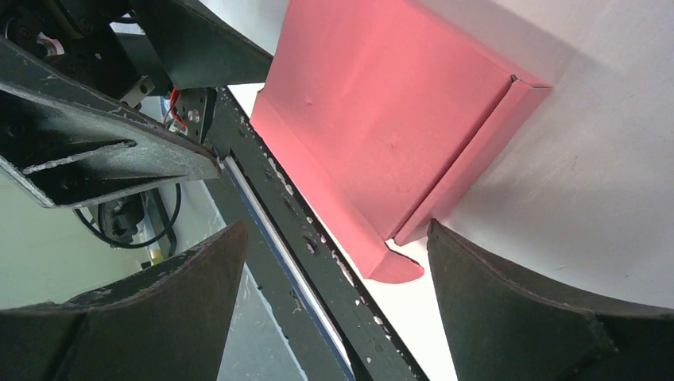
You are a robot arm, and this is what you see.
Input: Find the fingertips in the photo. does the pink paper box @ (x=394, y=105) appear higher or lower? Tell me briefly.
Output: The pink paper box @ (x=394, y=105) is higher in the photo.
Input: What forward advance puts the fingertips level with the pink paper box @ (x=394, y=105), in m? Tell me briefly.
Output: Roughly 0.030 m.
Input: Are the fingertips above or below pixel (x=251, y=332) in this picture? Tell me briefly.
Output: The fingertips appear above pixel (x=251, y=332) in the picture.
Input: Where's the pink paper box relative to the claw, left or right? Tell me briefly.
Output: Hmm, right.
